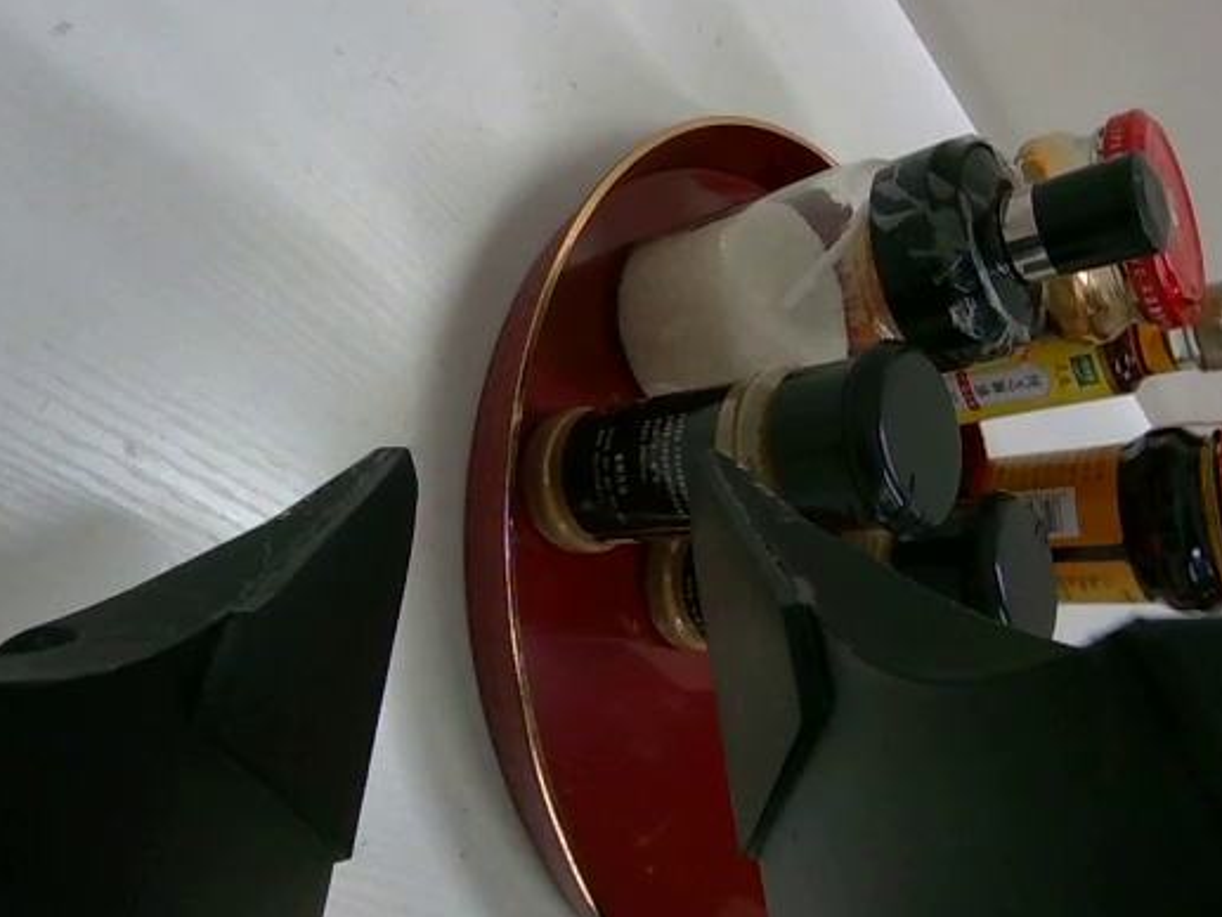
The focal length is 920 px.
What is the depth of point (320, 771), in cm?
10.1
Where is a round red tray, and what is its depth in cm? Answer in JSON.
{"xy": [599, 710], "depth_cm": 25.3}
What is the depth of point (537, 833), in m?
0.219
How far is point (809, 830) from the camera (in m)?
0.078
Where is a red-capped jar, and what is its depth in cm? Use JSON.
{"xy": [1154, 289], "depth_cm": 25.1}
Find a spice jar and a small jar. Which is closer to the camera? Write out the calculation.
Spice jar: at (1175, 518), depth ~ 30.0 cm
Small jar: at (934, 258), depth ~ 21.7 cm
Compare the depths: 21.7 < 30.0
Answer: small jar
